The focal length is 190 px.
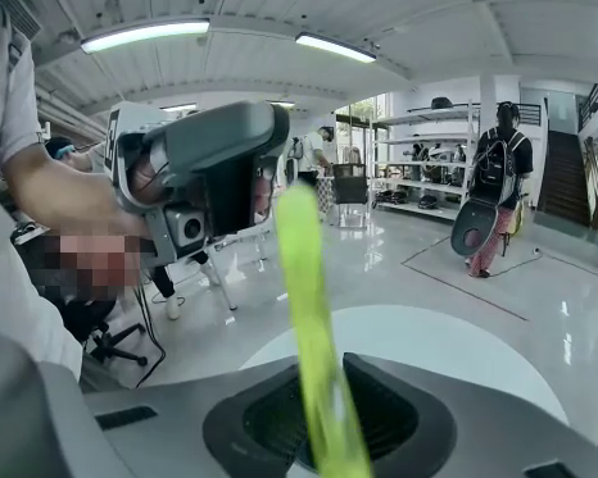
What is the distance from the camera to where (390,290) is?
4.936 ft

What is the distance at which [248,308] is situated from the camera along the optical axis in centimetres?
157.8

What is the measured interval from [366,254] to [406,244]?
2.071 feet

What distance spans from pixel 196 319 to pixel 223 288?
37.4cm

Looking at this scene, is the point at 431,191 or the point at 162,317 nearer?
the point at 162,317

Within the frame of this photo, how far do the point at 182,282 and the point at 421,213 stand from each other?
4.288 metres

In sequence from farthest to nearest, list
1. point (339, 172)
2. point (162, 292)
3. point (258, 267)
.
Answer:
point (339, 172) > point (258, 267) > point (162, 292)

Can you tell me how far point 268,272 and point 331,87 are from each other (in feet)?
15.071

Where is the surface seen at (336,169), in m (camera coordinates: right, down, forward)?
(0.579, -1.113, 2.987)

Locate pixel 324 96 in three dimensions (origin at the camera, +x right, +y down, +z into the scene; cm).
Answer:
(50.7, -356.1, 430.1)

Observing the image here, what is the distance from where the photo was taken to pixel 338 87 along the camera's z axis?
4.049 metres

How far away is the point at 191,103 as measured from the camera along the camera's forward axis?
3585 mm

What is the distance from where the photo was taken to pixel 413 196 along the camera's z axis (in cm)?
386.3

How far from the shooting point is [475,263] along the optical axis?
4.626ft

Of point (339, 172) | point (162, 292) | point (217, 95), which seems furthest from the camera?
point (217, 95)

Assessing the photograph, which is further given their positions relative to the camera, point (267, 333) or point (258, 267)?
point (258, 267)

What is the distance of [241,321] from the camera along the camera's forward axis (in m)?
1.440

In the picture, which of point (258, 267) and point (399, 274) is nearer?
point (399, 274)

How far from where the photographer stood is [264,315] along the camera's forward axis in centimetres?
146.3

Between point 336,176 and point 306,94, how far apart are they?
274.6 cm

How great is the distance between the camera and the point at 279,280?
1.931 meters

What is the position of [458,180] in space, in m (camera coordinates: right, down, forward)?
(3.091, -1.265, 3.014)

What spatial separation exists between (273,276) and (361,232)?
156.4cm
